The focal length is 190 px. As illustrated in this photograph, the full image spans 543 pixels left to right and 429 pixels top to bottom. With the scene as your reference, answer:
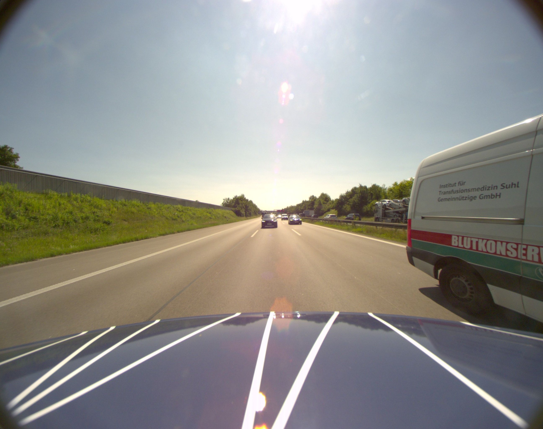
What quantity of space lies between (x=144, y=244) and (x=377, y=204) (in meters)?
13.5

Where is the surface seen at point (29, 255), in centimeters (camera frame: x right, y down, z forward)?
(-1215, 194, 953)

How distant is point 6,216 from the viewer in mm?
11406

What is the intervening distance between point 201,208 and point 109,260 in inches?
1676

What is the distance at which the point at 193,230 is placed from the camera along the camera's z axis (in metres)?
23.7

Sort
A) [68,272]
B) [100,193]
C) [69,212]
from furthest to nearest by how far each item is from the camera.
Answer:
1. [100,193]
2. [69,212]
3. [68,272]

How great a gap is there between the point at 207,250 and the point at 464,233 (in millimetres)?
9304

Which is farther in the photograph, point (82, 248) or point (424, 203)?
point (82, 248)

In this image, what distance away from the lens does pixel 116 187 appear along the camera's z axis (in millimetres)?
22990

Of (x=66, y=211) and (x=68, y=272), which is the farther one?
(x=66, y=211)

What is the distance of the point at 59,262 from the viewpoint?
7.98 m

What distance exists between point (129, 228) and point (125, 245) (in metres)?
7.11

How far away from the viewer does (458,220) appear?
9.36 feet

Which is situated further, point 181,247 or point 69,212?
point 69,212

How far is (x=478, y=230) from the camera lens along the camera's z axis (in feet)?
8.41

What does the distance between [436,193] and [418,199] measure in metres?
0.37

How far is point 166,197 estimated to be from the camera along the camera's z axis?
33.9 m

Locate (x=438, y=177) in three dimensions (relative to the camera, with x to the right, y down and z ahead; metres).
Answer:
(2.84, -0.68, 3.26)

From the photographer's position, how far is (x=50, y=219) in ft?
43.5

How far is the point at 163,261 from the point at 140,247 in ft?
17.6

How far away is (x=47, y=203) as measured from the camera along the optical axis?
14491 millimetres

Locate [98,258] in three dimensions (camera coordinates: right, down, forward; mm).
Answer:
(-7718, 1868, 8451)

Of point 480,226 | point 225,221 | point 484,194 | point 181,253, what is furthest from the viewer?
point 225,221
